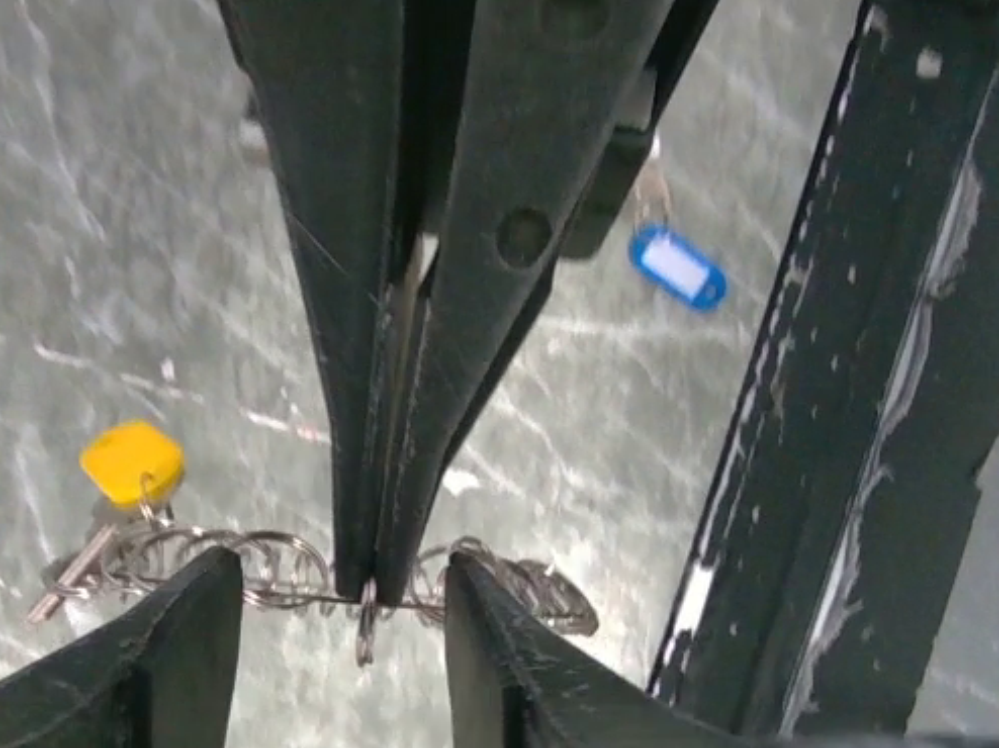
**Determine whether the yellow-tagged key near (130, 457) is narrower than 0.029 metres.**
No.

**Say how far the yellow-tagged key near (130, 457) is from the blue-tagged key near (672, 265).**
0.263 metres.

